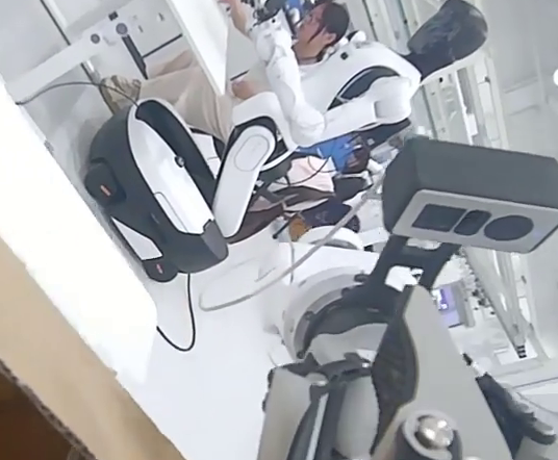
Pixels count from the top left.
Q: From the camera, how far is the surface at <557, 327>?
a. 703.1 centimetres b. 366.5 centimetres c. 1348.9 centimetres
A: a
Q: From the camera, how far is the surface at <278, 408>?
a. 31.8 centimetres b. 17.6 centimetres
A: b
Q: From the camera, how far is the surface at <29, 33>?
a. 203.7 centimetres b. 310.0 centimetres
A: a
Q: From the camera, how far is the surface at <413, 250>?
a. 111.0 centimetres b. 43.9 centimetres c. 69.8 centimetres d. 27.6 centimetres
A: d
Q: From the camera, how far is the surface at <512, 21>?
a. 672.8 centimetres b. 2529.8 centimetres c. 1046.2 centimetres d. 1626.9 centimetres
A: a
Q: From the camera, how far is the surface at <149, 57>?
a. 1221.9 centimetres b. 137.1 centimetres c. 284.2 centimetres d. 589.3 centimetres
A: c
